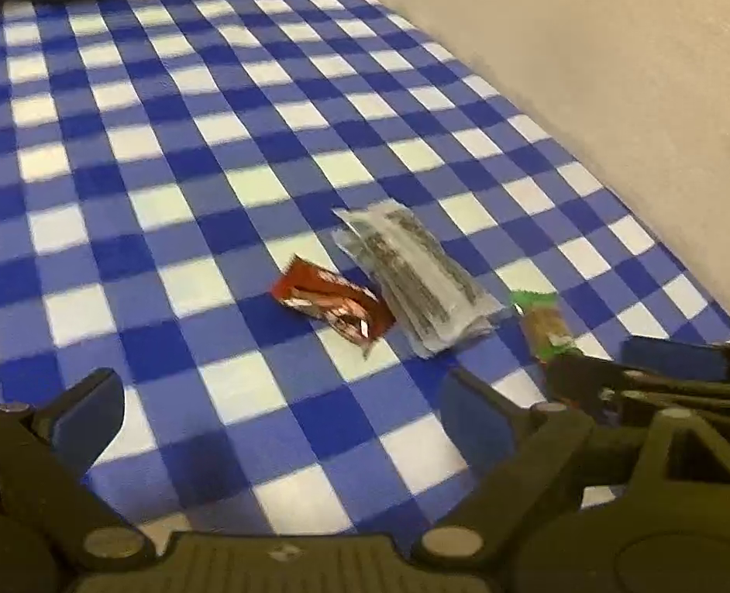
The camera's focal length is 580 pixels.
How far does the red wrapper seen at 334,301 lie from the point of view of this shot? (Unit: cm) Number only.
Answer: 25.0
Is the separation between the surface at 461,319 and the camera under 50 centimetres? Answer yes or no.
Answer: Yes
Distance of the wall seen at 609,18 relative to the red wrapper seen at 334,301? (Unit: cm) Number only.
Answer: 28.0
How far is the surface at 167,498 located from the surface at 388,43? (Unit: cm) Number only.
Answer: 39.7
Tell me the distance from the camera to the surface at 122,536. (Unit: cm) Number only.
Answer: 6.2
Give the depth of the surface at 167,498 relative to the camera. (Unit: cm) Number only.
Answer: 19.1
